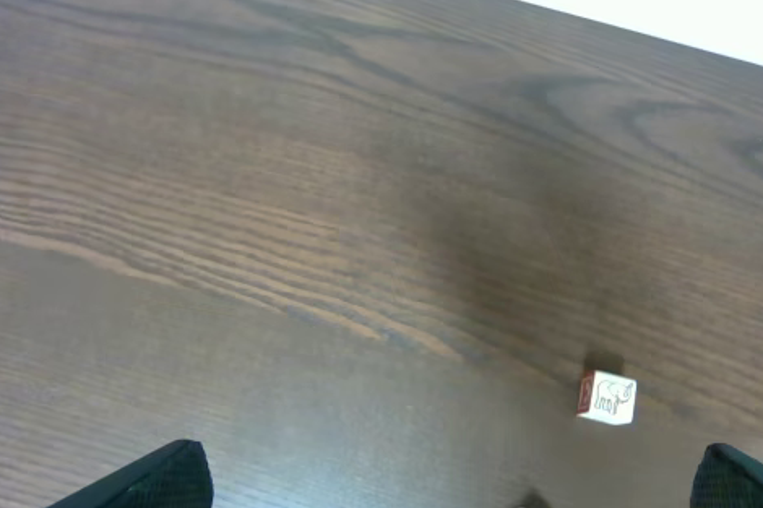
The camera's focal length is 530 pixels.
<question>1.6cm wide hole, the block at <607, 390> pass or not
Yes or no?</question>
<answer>No</answer>
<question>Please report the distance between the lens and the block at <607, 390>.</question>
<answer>Around 363mm.</answer>
